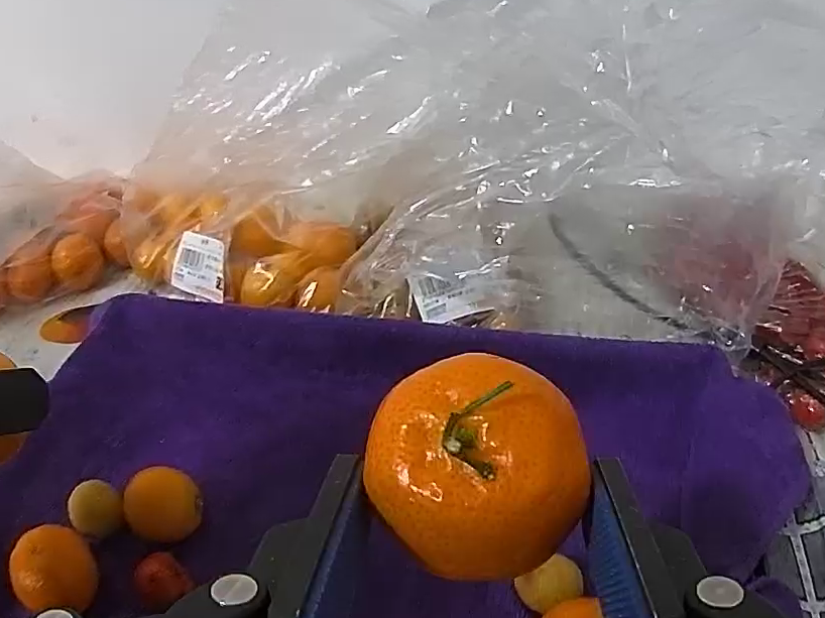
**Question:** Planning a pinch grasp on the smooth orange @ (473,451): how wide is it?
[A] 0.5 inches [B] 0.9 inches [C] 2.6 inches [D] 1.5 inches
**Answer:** [D]

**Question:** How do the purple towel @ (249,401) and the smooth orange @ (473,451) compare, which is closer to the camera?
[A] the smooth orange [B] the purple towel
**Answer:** [A]

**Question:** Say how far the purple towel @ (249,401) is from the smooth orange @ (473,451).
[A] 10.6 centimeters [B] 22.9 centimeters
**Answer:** [B]

